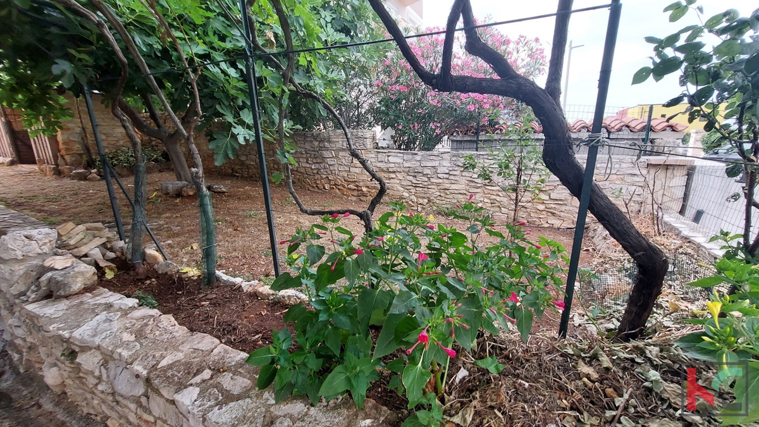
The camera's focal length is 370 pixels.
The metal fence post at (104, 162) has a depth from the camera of 289.7 centimetres.
